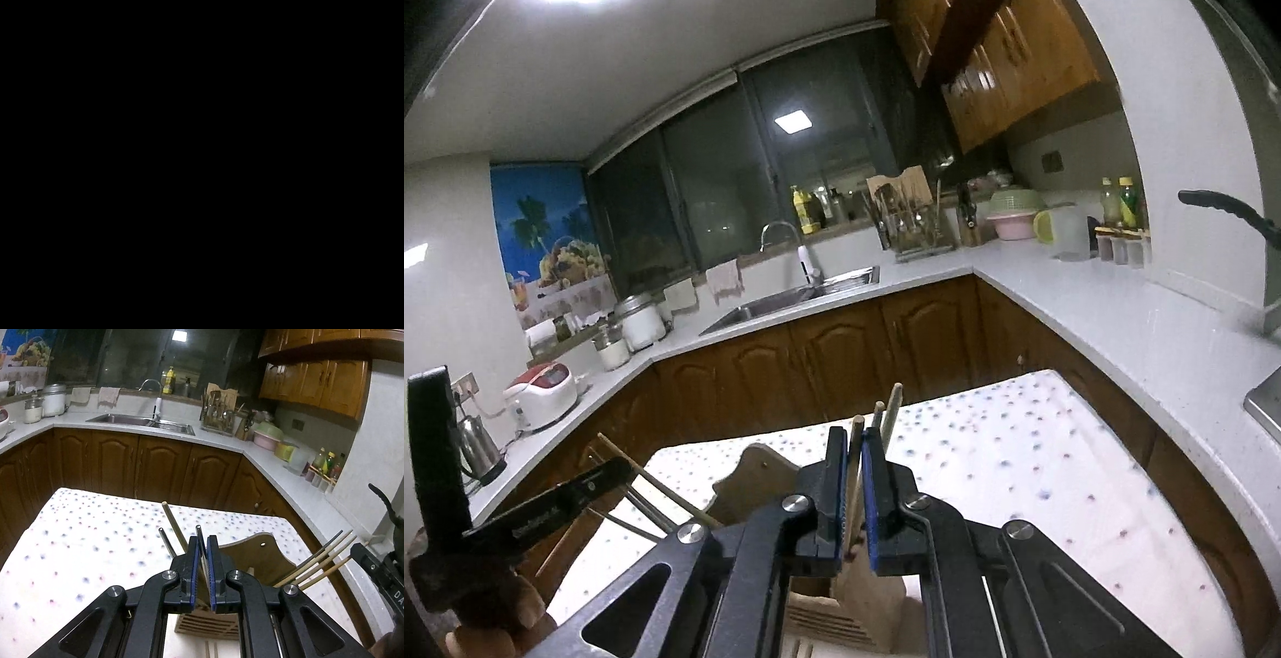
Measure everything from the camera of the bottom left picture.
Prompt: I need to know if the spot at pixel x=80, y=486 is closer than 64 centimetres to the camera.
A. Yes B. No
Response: B. No

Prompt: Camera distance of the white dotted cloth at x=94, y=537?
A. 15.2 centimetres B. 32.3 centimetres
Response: B. 32.3 centimetres

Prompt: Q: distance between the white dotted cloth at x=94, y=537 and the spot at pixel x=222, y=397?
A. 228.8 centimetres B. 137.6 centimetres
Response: B. 137.6 centimetres

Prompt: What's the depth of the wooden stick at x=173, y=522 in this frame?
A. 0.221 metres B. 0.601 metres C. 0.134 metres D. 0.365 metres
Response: C. 0.134 metres

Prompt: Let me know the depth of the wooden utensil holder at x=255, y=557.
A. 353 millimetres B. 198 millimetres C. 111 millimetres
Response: B. 198 millimetres

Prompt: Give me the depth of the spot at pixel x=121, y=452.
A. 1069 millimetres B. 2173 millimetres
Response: A. 1069 millimetres

